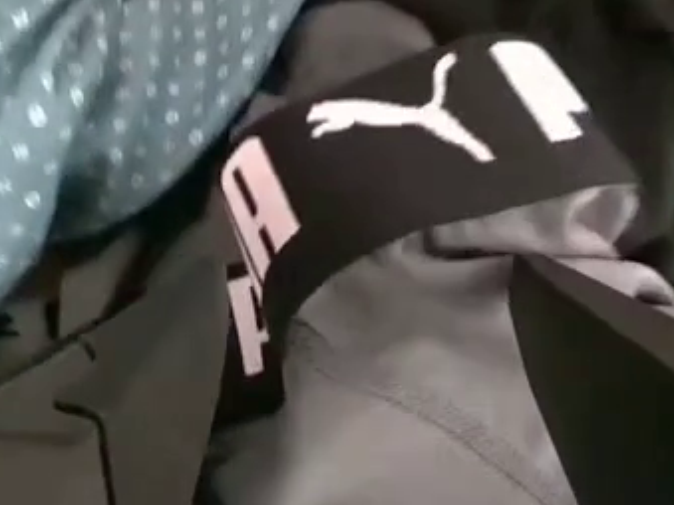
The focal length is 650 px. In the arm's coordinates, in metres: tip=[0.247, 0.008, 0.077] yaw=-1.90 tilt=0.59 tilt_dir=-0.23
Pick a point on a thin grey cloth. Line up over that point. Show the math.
Thin grey cloth: at (426, 346)
Where the gripper would land: (383, 274)
Offset right in the image ≈ 0.007 m
Offset up in the image ≈ -0.012 m
Image right, in the arm's axes = (cos(yaw), sin(yaw)) = (cos(-1.90), sin(-1.90)) = (-0.323, -0.946)
Image up, in the arm's axes = (-sin(yaw), cos(yaw)) = (0.946, -0.323)
Move = offset right * image right + offset up * image up = 0.007 * (-0.323, -0.946) + (-0.012) * (0.946, -0.323) = (-0.014, -0.003) m
New position = tip + move = (0.247, 0.008) + (-0.014, -0.003) = (0.233, 0.005) m
Distance to move = sqrt((-0.014)^2 + (-0.003)^2) = 0.014 m
Lined up before moving (within 0.02 m)? 0.014 < 0.02, so yes
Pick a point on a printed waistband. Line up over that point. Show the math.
Printed waistband: at (406, 138)
Where the gripper would land: (383, 274)
Offset right in the image ≈ 0.004 m
Offset up in the image ≈ 0.025 m
Image right, in the arm's axes = (cos(yaw), sin(yaw)) = (cos(-1.90), sin(-1.90)) = (-0.323, -0.946)
Image up, in the arm's axes = (-sin(yaw), cos(yaw)) = (0.946, -0.323)
Move = offset right * image right + offset up * image up = 0.004 * (-0.323, -0.946) + 0.025 * (0.946, -0.323) = (0.022, -0.012) m
New position = tip + move = (0.247, 0.008) + (0.022, -0.012) = (0.269, -0.004) m
Distance to move = sqrt(0.022^2 + (-0.012)^2) = 0.025 m
Lined up before moving (within 0.02 m)? 0.025 >= 0.02, so no
